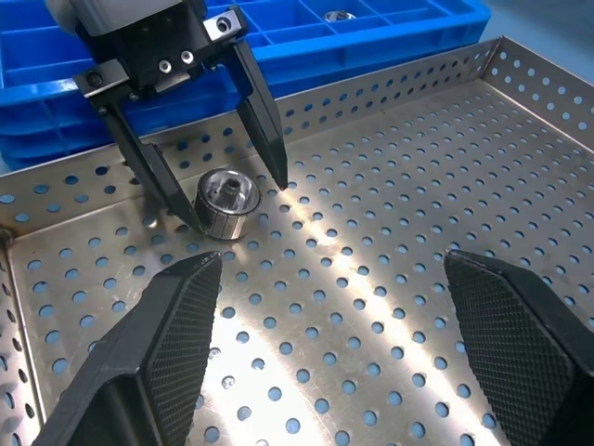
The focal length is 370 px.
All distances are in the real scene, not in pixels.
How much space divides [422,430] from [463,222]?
0.457ft

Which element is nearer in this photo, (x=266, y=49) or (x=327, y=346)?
(x=327, y=346)

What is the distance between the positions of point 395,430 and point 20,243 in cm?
21.7

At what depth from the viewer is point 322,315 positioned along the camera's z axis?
19.7 centimetres

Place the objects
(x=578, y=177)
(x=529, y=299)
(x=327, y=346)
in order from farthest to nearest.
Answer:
1. (x=578, y=177)
2. (x=327, y=346)
3. (x=529, y=299)

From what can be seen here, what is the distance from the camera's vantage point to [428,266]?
0.23 meters

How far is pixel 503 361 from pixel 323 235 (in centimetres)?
15.8

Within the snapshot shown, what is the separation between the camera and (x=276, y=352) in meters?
0.18

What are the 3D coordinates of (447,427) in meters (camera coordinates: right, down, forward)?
(0.072, 0.096, 0.171)

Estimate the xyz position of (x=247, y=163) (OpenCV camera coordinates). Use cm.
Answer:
(-3.3, -4.2, 25.7)

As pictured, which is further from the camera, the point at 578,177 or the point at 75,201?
the point at 578,177

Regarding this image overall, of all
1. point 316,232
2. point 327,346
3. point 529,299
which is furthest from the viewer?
point 316,232

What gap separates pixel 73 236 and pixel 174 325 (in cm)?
17.1

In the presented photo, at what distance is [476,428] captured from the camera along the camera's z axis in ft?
0.56

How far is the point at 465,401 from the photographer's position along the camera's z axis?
0.587 feet

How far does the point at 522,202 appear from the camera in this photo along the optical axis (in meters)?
0.27

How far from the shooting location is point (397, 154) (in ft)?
0.93

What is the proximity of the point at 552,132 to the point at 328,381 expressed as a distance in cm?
31.0

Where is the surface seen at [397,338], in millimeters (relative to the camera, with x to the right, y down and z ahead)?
(55, 61, 195)

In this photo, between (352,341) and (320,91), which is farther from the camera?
(320,91)

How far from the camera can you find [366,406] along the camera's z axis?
0.17 metres

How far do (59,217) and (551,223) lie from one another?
0.32 metres

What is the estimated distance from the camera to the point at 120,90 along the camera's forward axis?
0.16m
